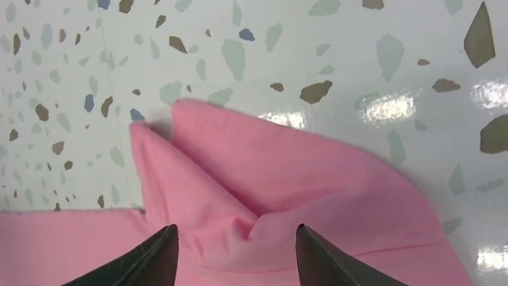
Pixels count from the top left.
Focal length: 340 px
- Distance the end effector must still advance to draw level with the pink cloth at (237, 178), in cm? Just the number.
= 7.2
